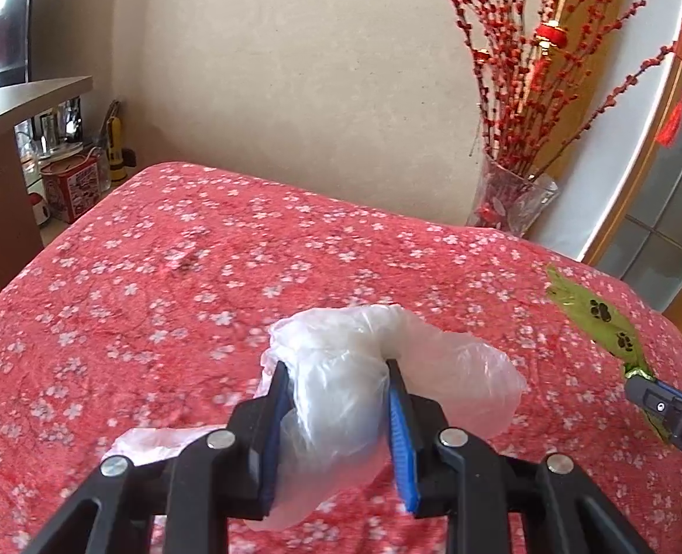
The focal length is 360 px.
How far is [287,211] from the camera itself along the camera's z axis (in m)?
0.31

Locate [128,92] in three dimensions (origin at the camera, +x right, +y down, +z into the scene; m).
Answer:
(-0.564, -0.497, 0.747)

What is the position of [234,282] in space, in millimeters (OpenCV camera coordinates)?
(-70, 4, 230)

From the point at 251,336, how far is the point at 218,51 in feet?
2.51

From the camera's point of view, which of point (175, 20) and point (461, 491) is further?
point (175, 20)

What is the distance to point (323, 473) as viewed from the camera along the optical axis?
8.8 centimetres

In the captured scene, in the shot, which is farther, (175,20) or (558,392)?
(175,20)

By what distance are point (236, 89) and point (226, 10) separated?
0.664 ft

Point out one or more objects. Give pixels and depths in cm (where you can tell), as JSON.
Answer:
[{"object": "crumpled clear plastic bag", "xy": [340, 388]}, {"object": "red flowered tablecloth", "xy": [152, 283], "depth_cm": 21.3}]

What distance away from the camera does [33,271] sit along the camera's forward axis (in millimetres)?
190

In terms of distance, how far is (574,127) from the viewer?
64.6cm

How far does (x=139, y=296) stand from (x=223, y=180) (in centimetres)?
16.4

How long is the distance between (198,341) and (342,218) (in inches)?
6.81

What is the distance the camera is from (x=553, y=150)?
693mm

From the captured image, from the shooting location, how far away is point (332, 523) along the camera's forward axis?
0.426ft

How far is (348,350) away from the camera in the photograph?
109 mm

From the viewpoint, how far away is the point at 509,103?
40.0 cm

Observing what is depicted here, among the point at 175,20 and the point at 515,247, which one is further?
the point at 175,20
